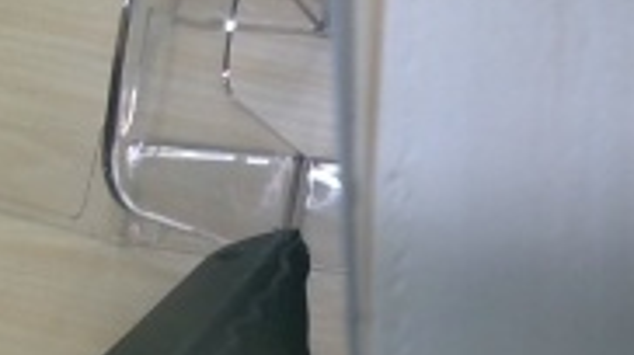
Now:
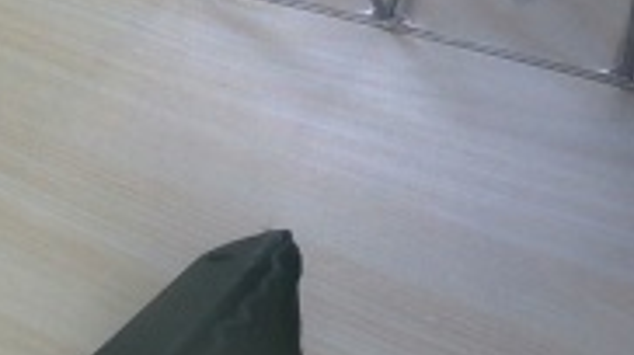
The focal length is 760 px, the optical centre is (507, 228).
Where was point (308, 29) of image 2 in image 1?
hidden
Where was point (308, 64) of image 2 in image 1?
hidden
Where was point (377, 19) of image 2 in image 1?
hidden
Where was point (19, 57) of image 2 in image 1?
out of view
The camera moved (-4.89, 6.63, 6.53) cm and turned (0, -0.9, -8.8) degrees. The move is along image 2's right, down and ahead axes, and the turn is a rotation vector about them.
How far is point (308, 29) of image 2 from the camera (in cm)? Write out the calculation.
Same point in image 1: hidden, so can't triangulate
Depth by eye ≈ 24.7 cm
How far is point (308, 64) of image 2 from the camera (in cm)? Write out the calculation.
Same point in image 1: hidden, so can't triangulate
Depth by eye ≈ 24.5 cm
